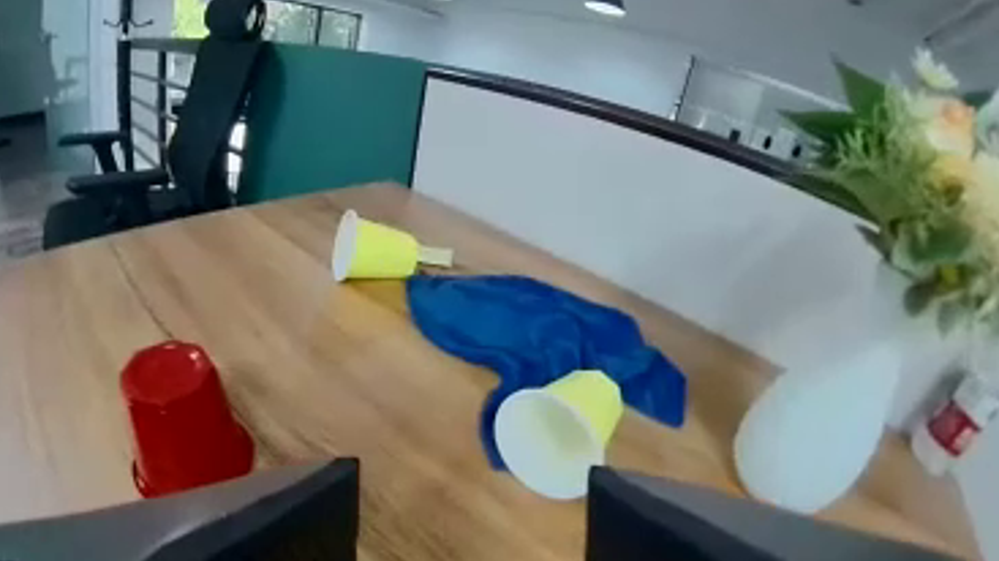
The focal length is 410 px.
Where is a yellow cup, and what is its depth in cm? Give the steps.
Position in the image: (553, 434)
Edge pixels: (506, 401), (606, 451)
Size in the image = √((606 − 506)² + (451 − 401)²) = 112 px
True size ≈ 6.7 cm
Distance = focal length × true size ÷ size in the image = 410 × 6.7 ÷ 112 = 24.5 cm
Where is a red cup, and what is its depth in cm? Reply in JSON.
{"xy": [189, 442], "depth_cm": 17.0}
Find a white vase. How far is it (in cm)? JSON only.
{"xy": [807, 437], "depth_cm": 23.7}
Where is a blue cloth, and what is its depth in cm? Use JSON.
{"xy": [529, 330], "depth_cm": 37.4}
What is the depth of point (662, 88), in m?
4.77
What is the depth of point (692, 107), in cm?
473.1
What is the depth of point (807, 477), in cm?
23.4
